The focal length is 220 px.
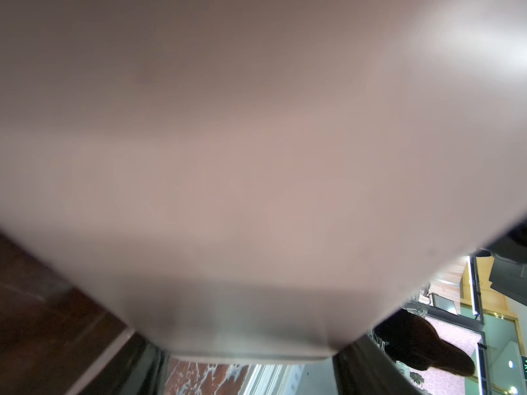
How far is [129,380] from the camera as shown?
6.6cm

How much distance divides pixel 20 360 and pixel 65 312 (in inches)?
0.62

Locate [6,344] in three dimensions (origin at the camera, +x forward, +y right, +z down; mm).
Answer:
(65, -81, 43)

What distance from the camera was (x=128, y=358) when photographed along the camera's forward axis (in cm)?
6.7

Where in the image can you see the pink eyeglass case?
(244, 171)

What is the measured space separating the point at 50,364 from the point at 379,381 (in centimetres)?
10.9

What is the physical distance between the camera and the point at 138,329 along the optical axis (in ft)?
0.233

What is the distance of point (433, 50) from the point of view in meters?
0.028

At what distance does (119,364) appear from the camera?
0.064 meters

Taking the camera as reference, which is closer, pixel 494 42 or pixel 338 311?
pixel 494 42

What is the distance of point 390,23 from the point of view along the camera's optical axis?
0.087ft

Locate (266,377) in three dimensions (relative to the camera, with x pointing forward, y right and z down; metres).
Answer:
(0.212, 0.002, 0.160)

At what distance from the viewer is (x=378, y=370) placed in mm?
66

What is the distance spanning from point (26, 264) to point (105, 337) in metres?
0.043

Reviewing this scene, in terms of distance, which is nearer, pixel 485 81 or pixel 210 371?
pixel 485 81

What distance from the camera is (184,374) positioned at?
128 mm

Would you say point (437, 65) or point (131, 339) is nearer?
point (437, 65)
